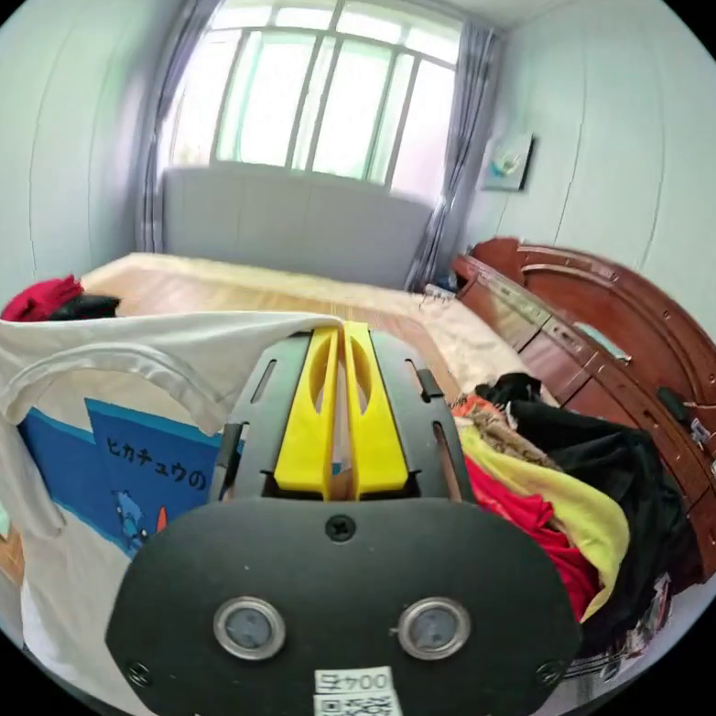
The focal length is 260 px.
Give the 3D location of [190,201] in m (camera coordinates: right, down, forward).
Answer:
(-1.510, -1.387, 1.743)

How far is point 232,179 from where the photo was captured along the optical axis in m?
1.710

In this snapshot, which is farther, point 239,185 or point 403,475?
point 239,185

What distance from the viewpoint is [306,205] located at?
1.928 metres

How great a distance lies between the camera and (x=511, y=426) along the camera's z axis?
2.013 feet

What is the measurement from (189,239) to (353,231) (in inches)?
61.58

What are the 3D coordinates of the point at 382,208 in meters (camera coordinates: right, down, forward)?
(0.228, -1.319, 2.034)

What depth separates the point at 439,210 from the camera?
6.819ft

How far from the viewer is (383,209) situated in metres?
2.040

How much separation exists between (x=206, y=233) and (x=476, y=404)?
2.453m

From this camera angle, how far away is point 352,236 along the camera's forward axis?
212.3 cm

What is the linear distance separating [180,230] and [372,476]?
8.947ft

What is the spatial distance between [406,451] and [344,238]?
2.323 metres

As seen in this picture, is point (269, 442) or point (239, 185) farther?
point (239, 185)

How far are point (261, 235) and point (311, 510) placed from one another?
2385 millimetres

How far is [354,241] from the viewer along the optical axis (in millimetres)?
2148

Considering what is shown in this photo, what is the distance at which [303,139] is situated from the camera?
68.48 inches

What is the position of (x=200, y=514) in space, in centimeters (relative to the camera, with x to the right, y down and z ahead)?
(-3.6, 3.7, 4.7)

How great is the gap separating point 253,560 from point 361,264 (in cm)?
239.9

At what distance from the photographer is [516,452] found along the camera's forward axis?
1.805 feet

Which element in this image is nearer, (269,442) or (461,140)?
(269,442)
